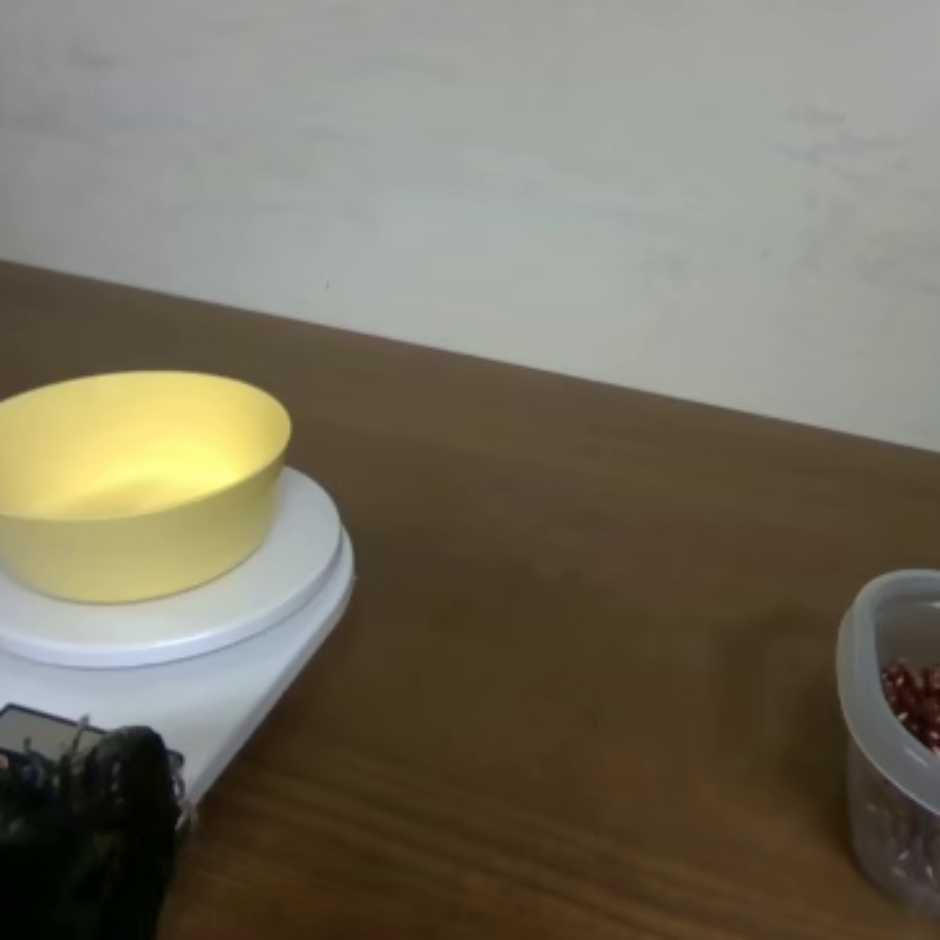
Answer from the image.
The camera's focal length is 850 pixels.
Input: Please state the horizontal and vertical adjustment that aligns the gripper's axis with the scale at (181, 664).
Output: Left: 14.8 centimeters and down: 12.0 centimeters.
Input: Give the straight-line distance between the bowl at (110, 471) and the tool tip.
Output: Approximately 34.5 centimeters.
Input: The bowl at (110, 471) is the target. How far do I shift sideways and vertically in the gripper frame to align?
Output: Left: 21.0 centimeters and down: 8.3 centimeters.
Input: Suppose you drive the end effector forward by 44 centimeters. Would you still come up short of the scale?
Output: No.
